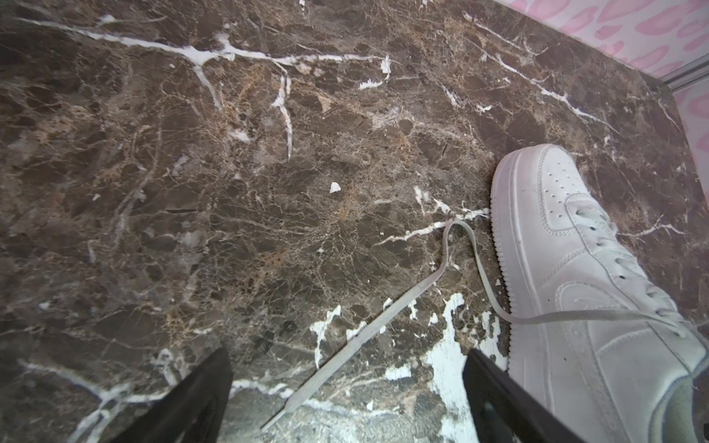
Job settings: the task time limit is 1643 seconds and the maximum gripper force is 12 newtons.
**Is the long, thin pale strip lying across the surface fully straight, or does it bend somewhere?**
The strip bends partway along its length.

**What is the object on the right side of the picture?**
A white shoe

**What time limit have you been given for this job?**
The time limit for this job is 1643 seconds.

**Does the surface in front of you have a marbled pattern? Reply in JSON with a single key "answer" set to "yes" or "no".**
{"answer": "yes"}

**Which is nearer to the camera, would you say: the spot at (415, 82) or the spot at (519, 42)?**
The spot at (415, 82).

